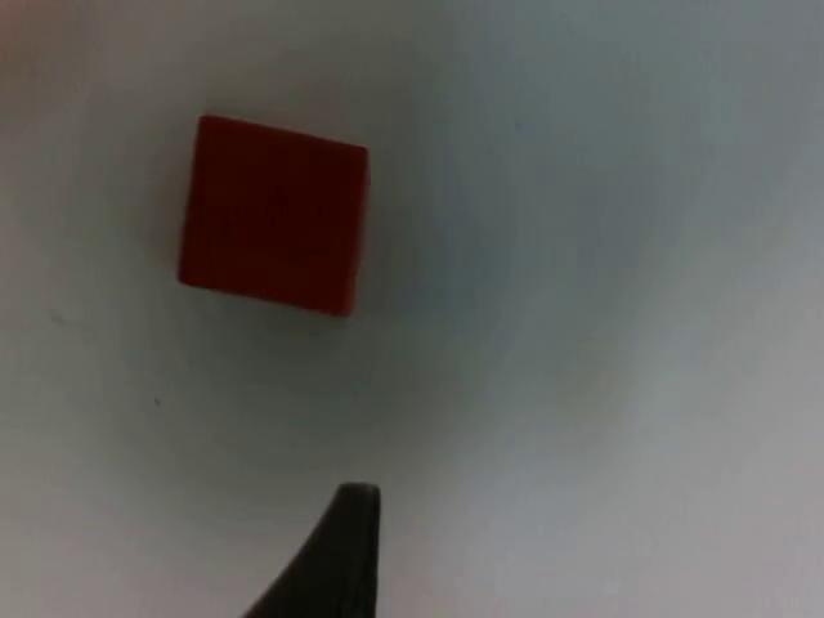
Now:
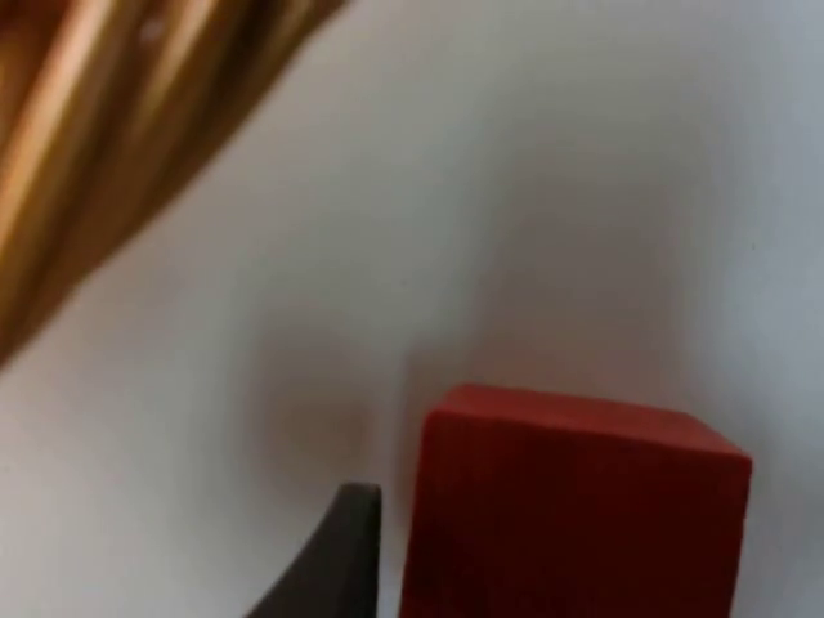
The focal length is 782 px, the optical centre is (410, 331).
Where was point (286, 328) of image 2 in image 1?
[150, 126]
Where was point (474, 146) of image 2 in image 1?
[283, 17]
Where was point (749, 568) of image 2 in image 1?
[431, 286]
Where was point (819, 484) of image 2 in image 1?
[472, 238]
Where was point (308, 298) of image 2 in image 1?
[166, 106]
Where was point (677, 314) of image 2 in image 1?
[400, 134]
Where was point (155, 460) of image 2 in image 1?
[50, 209]
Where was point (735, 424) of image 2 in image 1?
[429, 201]
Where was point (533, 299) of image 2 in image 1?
[315, 118]
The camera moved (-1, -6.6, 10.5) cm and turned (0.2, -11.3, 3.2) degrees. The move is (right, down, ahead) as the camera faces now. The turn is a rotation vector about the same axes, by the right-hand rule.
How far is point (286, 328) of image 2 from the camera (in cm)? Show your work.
In image 1: (150, 126)
Lens distortion: small
With the camera's turn undone = (150, 126) rotated by (-0.2, 11.3, -3.2) degrees = (303, 148)
Shift in y = 148 - 328 = -180 px
Pixels from centre = 148 - 331 = -183 px
Depth = (focal length * move down - pixels from centre * move ahead) / shift = (782 * (-6.6) - (-183) * 10.5) / (-180) = (-5161.2 - (-1921.5)) / (-180) = -3239.7 / (-180) = 18.0 cm
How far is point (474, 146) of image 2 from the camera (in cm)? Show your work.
In image 1: (283, 17)
Lens distortion: small
With the camera's turn undone = (283, 17) rotated by (-0.2, 11.3, -3.2) degrees = (421, 28)
Shift in y = 28 - 146 = -118 px
Pixels from centre = 28 - 331 = -303 px
Depth = (focal length * move down - pixels from centre * move ahead) / shift = (782 * (-6.6) - (-303) * 10.5) / (-118) = (-5161.2 - (-3181.5)) / (-118) = -1979.7 / (-118) = 16.8 cm
